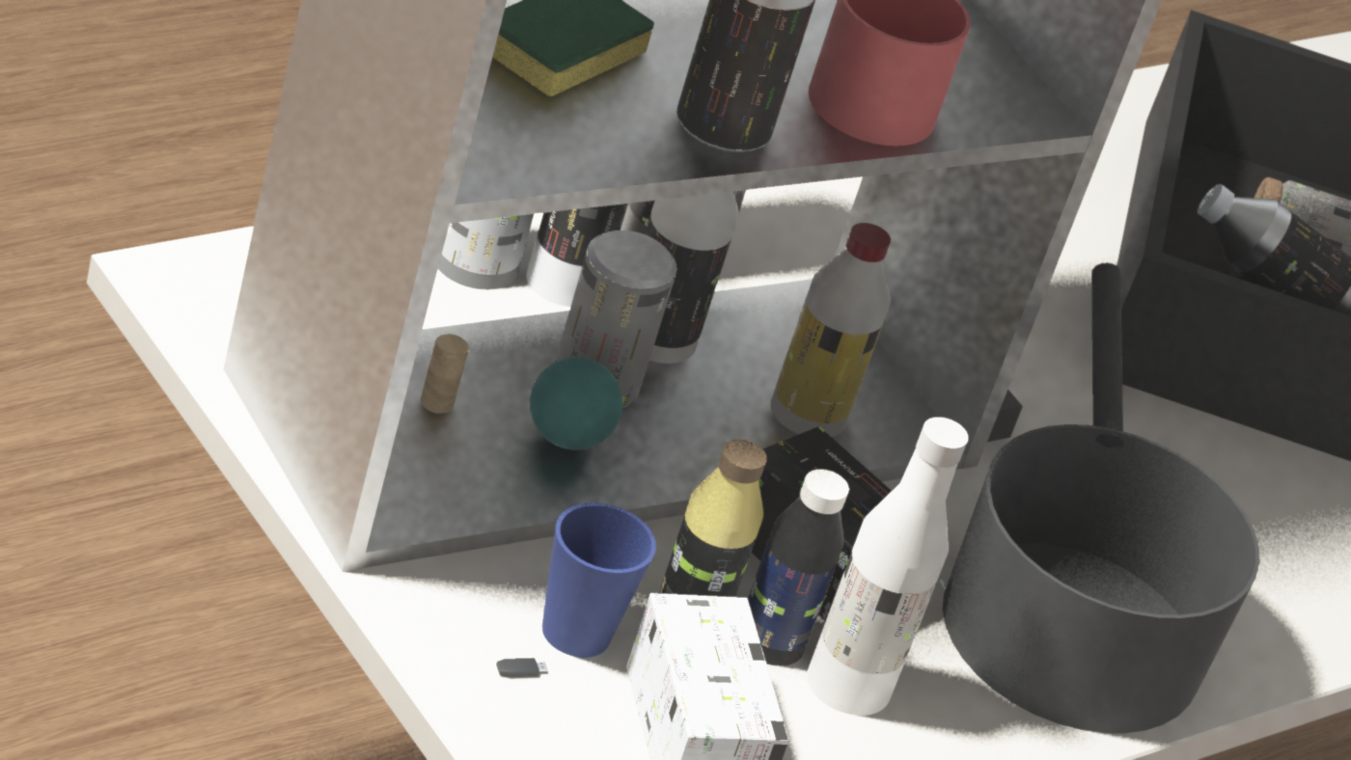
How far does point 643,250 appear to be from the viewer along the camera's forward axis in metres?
2.455

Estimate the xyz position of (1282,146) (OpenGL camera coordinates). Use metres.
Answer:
(0.533, 0.205, -3.001)

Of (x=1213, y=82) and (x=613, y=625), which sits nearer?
(x=613, y=625)

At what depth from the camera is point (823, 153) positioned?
2.286 meters

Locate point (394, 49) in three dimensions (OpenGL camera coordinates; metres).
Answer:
(-0.177, 0.208, -2.150)

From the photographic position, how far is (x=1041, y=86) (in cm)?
242.2

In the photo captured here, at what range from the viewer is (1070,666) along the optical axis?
2345 millimetres

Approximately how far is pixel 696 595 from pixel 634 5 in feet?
1.353

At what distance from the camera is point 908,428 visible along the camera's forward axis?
8.444 feet

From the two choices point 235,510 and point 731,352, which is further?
point 235,510

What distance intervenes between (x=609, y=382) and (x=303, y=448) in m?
0.228

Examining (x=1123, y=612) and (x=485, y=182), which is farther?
(x=1123, y=612)

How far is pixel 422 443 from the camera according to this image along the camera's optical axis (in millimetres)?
2421

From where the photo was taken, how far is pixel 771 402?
8.373ft

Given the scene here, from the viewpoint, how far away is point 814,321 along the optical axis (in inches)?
97.71

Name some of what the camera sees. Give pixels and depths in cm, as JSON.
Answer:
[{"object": "cup", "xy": [593, 576], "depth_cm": 225.2}]

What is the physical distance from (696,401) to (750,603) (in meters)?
0.240
